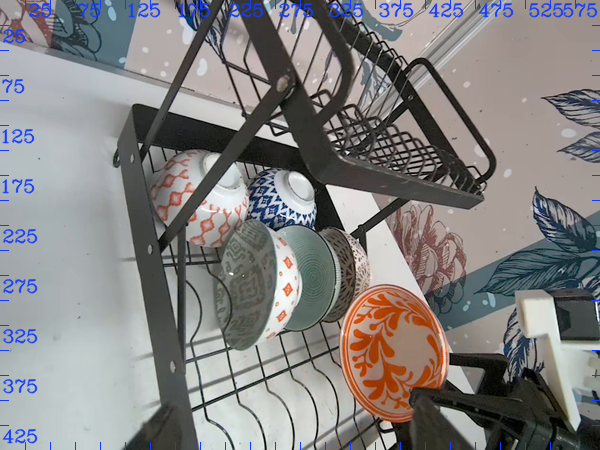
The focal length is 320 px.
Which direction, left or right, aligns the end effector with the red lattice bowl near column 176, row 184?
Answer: Left
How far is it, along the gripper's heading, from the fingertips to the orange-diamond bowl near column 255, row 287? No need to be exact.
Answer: 185 mm
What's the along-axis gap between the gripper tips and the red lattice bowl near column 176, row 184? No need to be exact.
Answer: 252 mm
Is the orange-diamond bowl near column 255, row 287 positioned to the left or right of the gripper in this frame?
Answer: Left
